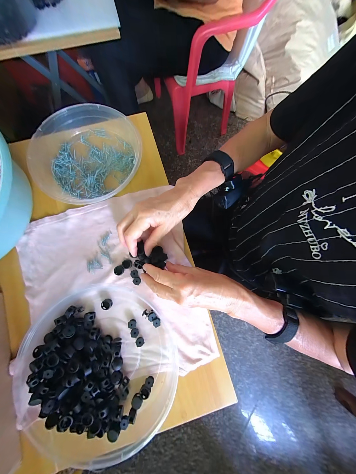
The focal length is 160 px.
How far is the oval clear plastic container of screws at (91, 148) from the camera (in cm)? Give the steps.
Edges: (27, 152), (142, 152)
Physical span ≈ 22.7 cm
Span in the image = 142 − 27 = 115 px
Depth = focal length × physical span ÷ span in the image = 160 × 22.7 ÷ 115 = 31.6 cm
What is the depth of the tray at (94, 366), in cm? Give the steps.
Edges: (93, 286), (93, 470)
Physical span ≈ 29.2 cm
Span in the image = 470 − 286 = 184 px
Depth = focal length × physical span ÷ span in the image = 160 × 29.2 ÷ 184 = 25.4 cm
